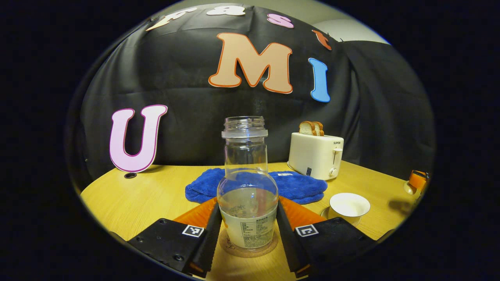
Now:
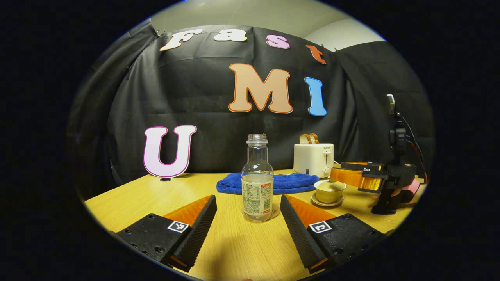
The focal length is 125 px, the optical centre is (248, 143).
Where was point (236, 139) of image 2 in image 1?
[217, 122]
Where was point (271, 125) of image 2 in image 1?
[264, 106]
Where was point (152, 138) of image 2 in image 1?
[118, 123]
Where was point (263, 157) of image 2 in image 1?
moved
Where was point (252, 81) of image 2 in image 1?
[244, 51]
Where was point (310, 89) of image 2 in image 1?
[314, 71]
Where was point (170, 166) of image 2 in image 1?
[135, 158]
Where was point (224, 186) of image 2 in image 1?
[195, 194]
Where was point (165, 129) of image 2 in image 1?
[131, 111]
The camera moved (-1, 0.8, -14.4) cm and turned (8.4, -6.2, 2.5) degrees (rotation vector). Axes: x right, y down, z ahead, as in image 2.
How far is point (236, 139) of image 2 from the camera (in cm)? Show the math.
In image 1: (217, 122)
Lens distortion: small
With the camera's turn undone = (217, 122) rotated by (-8.4, 6.2, -2.5) degrees = (231, 142)
Shift in x = 231 - 236 = -5 px, too small to triangulate
Depth by eye ~ 60.0 cm
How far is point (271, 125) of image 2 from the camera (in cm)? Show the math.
In image 1: (264, 106)
Lens distortion: too large to triangulate
Depth by eye ~ 62.5 cm
